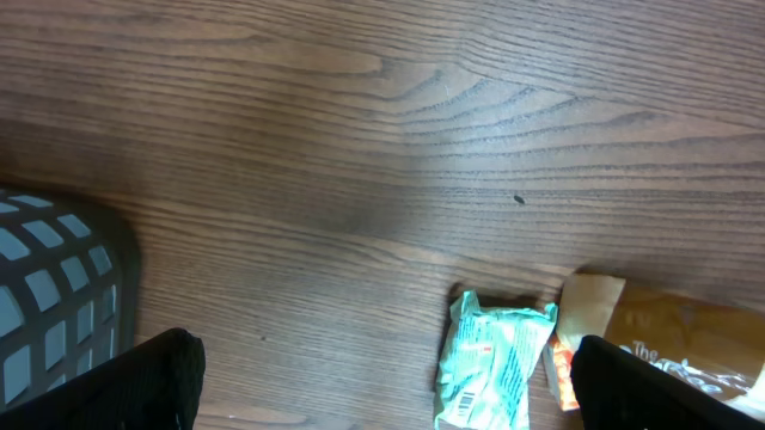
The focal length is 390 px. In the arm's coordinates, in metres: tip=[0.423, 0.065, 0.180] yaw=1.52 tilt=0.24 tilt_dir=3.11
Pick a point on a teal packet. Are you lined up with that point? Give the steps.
Teal packet: at (497, 336)
Where the gripper would land: (384, 208)
Offset right in the image ≈ 0.079 m
Offset up in the image ≈ -0.082 m
Image right, in the arm's axes = (cos(yaw), sin(yaw)) = (cos(1.52), sin(1.52)) = (0.051, 0.999)
Image up, in the arm's axes = (-sin(yaw), cos(yaw)) = (-0.999, 0.051)
Move = offset right × image right + offset up × image up = 0.079 × (0.051, 0.999) + (-0.082) × (-0.999, 0.051) = (0.086, 0.075) m
Target = tip + move = (0.423, 0.065) + (0.086, 0.075) = (0.509, 0.140) m
Distance to move = √(0.086² + 0.075²) = 0.114 m
Lined up (within 0.02 m)? 0.114 ≥ 0.02, so no
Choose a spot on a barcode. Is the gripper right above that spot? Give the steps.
Barcode: at (466, 401)
Where the gripper would land: (384, 208)
Offset right in the image ≈ 0.063 m
Offset up in the image ≈ -0.141 m
Image right, in the arm's axes = (cos(yaw), sin(yaw)) = (cos(1.52), sin(1.52)) = (0.051, 0.999)
Image up, in the arm's axes = (-sin(yaw), cos(yaw)) = (-0.999, 0.051)
Move = offset right × image right + offset up × image up = 0.063 × (0.051, 0.999) + (-0.141) × (-0.999, 0.051) = (0.144, 0.056) m
Target = tip + move = (0.423, 0.065) + (0.144, 0.056) = (0.567, 0.121) m
Distance to move = √(0.144² + 0.056²) = 0.155 m
Lined up (within 0.02 m)? 0.155 ≥ 0.02, so no
